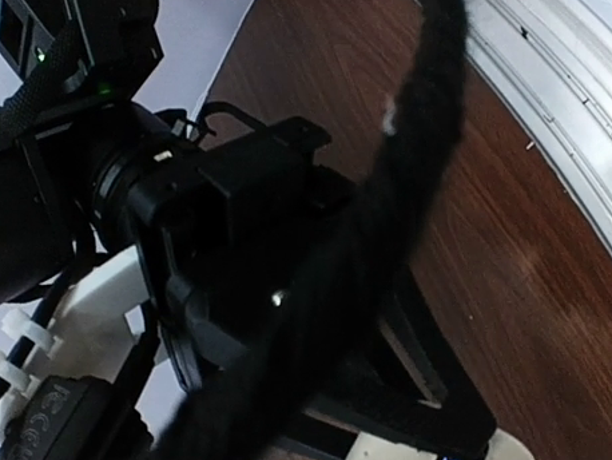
1. Which sits further from the lens, the spot at pixel (485, 28) or the spot at pixel (102, 195)?
Options: the spot at pixel (485, 28) | the spot at pixel (102, 195)
the spot at pixel (485, 28)
2. Which sits further from the lens, the spot at pixel (461, 385) or the spot at pixel (289, 56)?
Options: the spot at pixel (461, 385) | the spot at pixel (289, 56)
the spot at pixel (289, 56)
3. Which sits further from the lens, the spot at pixel (193, 151) or the spot at pixel (205, 304)?
Options: the spot at pixel (193, 151) | the spot at pixel (205, 304)
the spot at pixel (193, 151)
4. How far away does the spot at pixel (488, 227) sit from the point where this was shot?
Options: 3.1 cm | 30.6 cm | 14.3 cm | 6.6 cm
30.6 cm
5. Straight-line distance, the spot at pixel (193, 151) to the spot at pixel (205, 304)?
Options: 14.8 cm | 2.1 cm | 7.8 cm | 4.1 cm
7.8 cm
6. distance the spot at pixel (488, 227) and the spot at pixel (485, 28)
Options: 32.6 cm | 15.1 cm
15.1 cm
